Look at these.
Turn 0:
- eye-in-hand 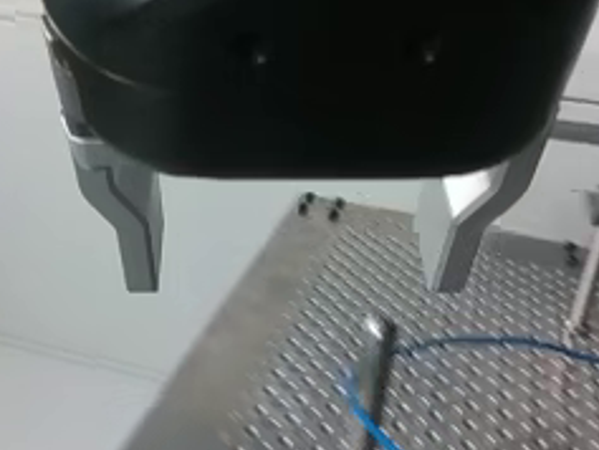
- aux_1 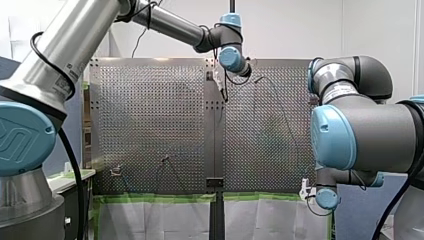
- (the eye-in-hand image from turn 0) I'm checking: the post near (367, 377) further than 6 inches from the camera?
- Yes
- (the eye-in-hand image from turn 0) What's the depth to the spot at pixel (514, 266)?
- 26.7 inches
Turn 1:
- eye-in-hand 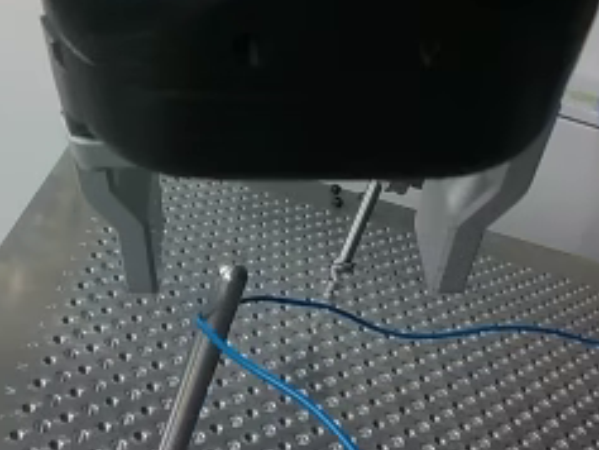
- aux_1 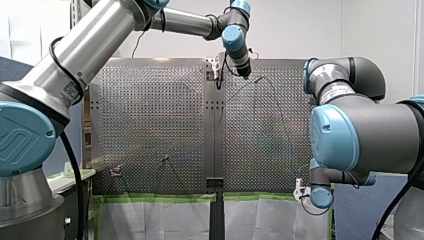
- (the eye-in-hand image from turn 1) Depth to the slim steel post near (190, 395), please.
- 11.5 inches
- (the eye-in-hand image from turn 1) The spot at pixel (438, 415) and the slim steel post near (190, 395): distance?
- 10.1 inches
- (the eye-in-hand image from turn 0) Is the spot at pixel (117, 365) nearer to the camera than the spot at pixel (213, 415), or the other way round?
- The spot at pixel (213, 415)
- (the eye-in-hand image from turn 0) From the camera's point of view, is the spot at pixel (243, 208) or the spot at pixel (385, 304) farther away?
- The spot at pixel (243, 208)
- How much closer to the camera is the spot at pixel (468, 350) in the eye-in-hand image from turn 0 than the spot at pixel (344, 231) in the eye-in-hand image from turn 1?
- 5.8 inches
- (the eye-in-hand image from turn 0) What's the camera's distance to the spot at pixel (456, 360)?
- 21.2 inches
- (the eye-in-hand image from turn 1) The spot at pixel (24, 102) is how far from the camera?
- 47.4 inches
